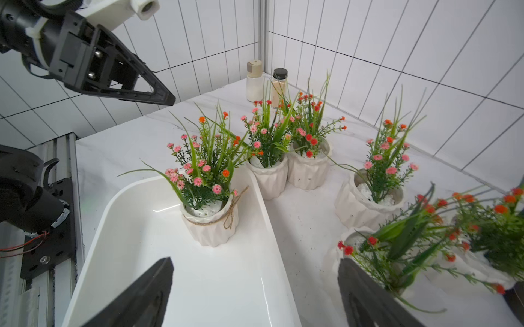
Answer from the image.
Left/right direction to push the potted gypsophila near [208, 156] to the pot near [359, 212]: right.
Vertical direction in the photo, the pot near [359, 212] to the potted gypsophila near [208, 156]: up.
